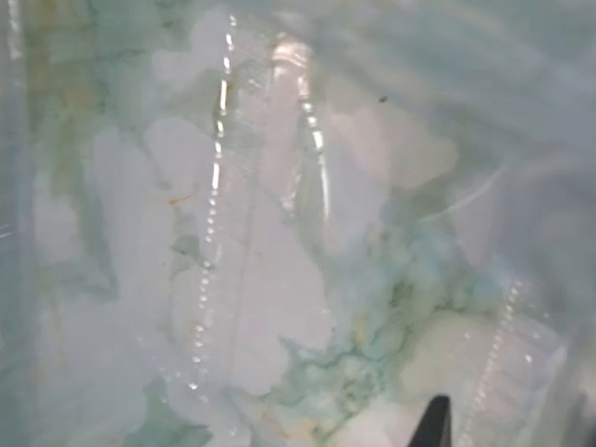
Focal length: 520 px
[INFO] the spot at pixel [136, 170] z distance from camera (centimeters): 19.9
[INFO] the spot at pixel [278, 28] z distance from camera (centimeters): 13.6
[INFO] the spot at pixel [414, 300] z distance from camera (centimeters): 13.2
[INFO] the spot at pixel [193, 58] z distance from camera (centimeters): 16.2
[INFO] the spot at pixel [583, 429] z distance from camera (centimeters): 10.9
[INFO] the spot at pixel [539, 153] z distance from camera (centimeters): 9.6
